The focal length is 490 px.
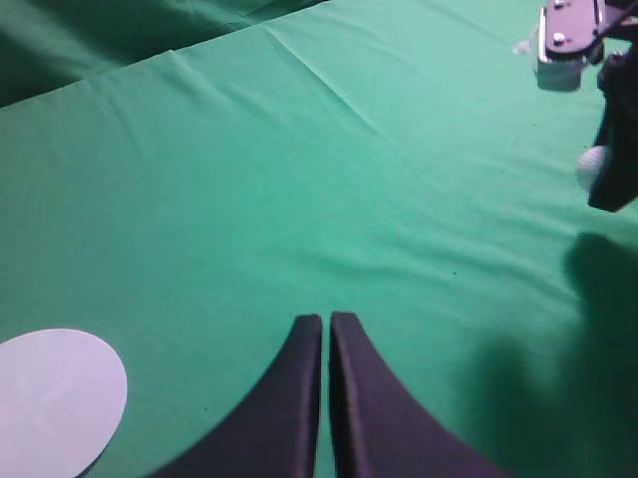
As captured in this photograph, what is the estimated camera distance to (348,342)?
0.100 m

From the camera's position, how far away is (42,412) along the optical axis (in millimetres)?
330

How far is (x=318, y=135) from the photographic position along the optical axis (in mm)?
520

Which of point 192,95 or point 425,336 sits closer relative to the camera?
point 425,336

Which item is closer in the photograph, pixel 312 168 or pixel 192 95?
pixel 312 168

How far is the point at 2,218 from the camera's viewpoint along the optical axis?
0.465 m

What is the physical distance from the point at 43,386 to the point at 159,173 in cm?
22.6

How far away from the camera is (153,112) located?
0.567 metres

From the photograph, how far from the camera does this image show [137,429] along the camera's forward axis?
0.325 metres

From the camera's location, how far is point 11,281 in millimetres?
414

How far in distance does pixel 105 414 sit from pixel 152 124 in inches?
12.90

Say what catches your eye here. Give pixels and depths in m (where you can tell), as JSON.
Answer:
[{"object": "white plate", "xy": [49, 397], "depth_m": 0.337}, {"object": "ball", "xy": [594, 166]}, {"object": "table", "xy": [299, 149], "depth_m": 0.507}]

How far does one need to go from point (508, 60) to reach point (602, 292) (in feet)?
1.088

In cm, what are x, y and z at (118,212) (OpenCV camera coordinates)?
(-18.8, -0.9, 46.1)

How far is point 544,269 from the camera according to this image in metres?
0.390

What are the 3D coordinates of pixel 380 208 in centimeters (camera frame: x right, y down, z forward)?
(5.6, -1.3, 44.4)

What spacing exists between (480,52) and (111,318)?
1.685 ft

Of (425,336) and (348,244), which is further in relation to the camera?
(348,244)
